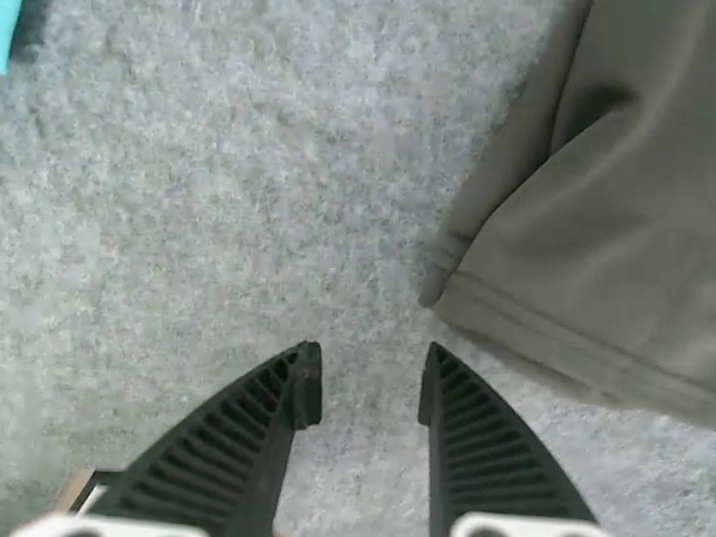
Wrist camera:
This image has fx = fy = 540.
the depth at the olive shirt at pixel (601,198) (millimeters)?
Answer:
I'd say 217mm.
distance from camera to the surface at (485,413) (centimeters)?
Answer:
That's 10.7cm.
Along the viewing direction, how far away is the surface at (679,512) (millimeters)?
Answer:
Somewhere near 296mm.
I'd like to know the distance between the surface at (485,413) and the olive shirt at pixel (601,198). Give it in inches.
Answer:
Approximately 5.6in.
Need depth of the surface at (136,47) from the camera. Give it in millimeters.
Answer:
Somewhere near 213mm.
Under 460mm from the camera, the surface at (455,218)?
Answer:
yes
